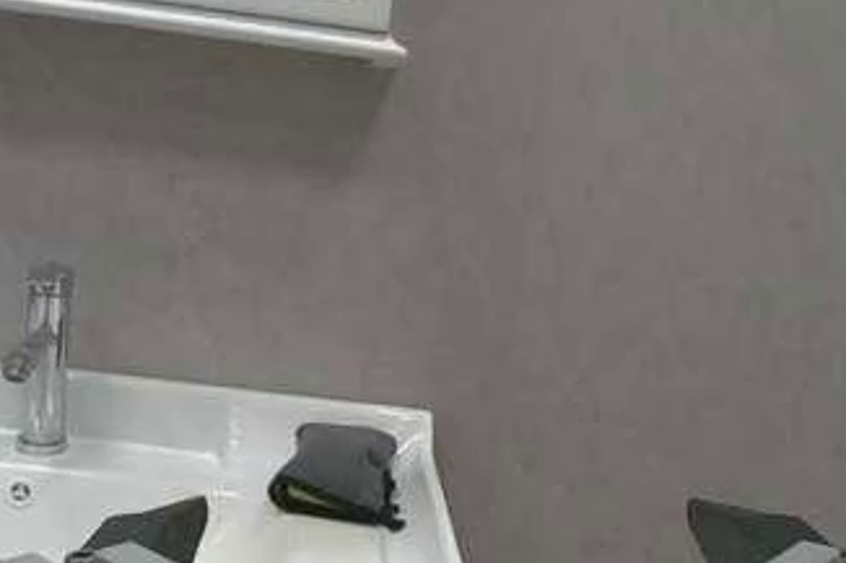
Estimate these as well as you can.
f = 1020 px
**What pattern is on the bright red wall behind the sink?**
The wall is grey, not red.

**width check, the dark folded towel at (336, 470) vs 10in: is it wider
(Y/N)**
N

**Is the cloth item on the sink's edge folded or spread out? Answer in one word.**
Folded

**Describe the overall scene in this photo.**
A white sink with a shiny chrome faucet stands against a plain wall, with a dark cloth item resting on its right side. The bottom of a white cabinet or shelf shows at the upper left. Two dark gripper fingers reach in from the bottom of the view.

